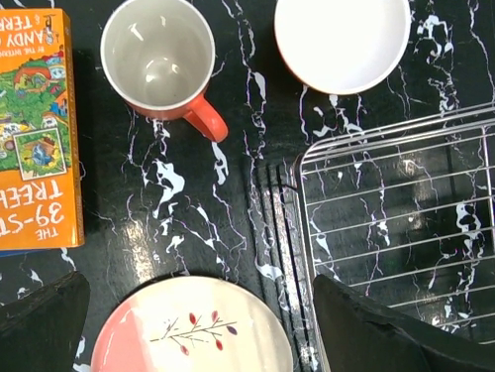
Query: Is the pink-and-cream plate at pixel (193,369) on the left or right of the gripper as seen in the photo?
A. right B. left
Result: B.
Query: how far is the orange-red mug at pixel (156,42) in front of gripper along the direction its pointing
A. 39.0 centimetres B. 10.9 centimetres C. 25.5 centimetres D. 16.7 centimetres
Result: C.
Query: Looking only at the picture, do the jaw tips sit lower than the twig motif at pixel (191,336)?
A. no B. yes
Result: A.
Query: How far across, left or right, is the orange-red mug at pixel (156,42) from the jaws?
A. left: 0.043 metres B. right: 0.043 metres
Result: A.
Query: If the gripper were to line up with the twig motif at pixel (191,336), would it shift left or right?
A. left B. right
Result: A.
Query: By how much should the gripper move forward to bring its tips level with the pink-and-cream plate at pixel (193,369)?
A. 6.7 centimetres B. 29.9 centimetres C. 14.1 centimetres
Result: A.
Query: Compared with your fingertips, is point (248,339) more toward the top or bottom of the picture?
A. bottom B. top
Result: A.
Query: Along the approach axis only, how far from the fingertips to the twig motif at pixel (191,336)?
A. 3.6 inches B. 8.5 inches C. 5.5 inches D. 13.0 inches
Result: A.
